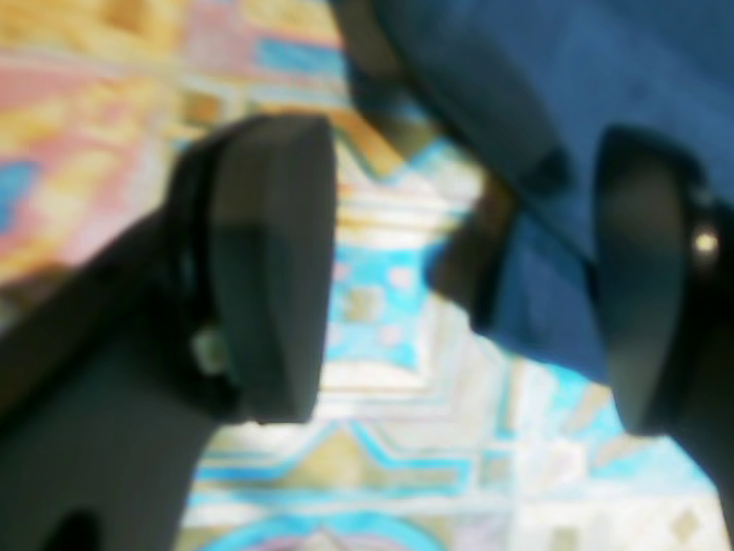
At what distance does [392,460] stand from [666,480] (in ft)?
0.23

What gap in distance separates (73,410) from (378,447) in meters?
0.10

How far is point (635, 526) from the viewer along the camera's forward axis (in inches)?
6.95

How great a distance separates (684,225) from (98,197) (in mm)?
108

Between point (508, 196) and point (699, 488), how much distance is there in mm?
91

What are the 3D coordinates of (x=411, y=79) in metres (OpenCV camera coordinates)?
(0.010, -0.042, 0.151)

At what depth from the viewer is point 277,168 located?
0.09 metres

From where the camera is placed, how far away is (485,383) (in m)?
0.16

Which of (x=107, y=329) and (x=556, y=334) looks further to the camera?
(x=556, y=334)

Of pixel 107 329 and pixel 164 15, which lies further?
pixel 164 15

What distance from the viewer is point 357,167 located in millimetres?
151

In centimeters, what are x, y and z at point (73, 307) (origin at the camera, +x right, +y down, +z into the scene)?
(-3.0, 0.3, 7.9)

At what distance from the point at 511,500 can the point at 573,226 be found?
6.6 cm

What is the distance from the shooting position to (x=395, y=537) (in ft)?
0.54

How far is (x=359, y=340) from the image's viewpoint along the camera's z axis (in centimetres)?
15.6

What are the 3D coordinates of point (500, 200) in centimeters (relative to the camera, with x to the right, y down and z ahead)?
(3.0, -1.7, 15.8)

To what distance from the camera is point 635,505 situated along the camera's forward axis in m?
0.18

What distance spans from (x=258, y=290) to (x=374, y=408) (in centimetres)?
8.0

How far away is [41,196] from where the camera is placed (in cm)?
14.1

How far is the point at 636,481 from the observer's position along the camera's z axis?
0.17m
